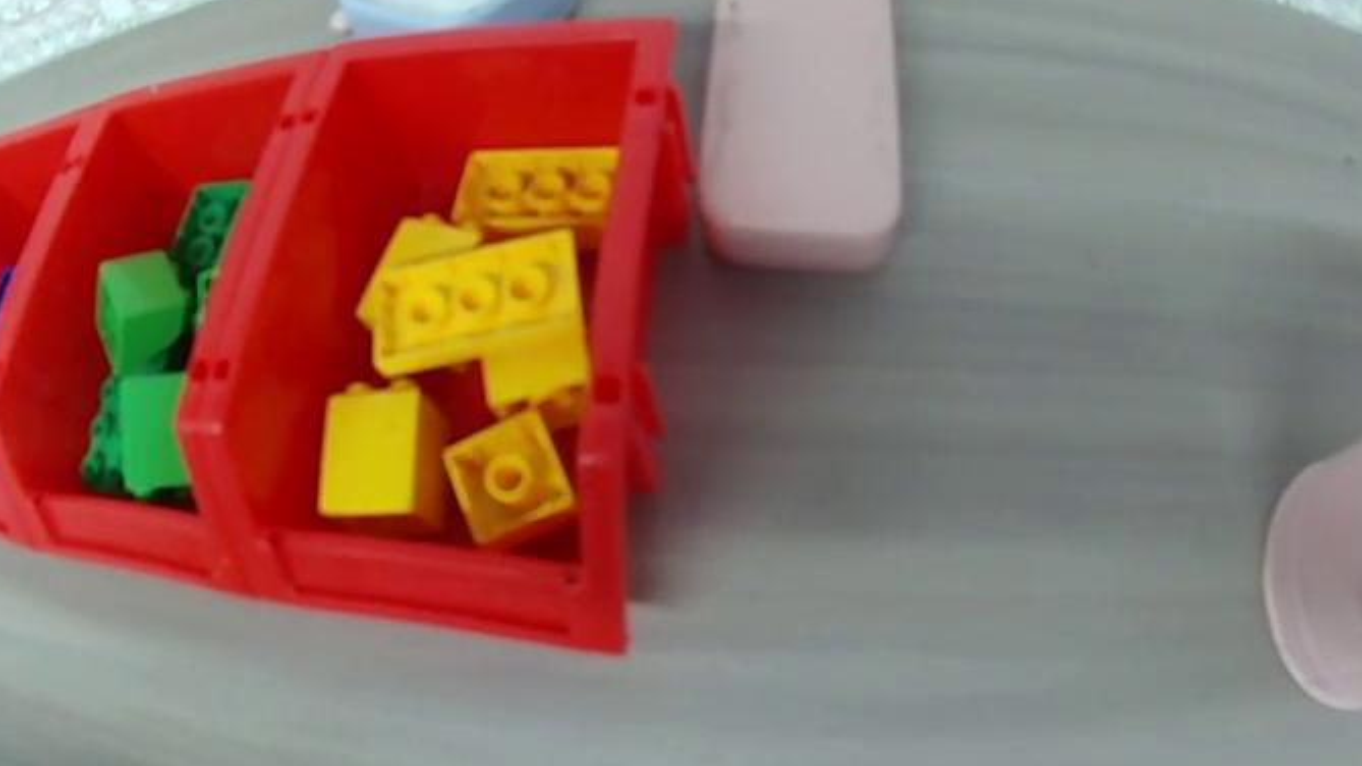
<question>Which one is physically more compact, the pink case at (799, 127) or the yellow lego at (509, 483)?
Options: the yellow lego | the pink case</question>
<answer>the yellow lego</answer>
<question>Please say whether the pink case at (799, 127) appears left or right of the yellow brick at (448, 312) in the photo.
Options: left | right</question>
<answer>right</answer>
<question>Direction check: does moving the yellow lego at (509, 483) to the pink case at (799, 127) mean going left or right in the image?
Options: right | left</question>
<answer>right</answer>
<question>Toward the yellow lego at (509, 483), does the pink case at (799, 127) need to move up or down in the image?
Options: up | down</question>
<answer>down</answer>
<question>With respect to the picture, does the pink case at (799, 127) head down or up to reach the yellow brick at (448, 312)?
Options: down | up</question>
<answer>down</answer>
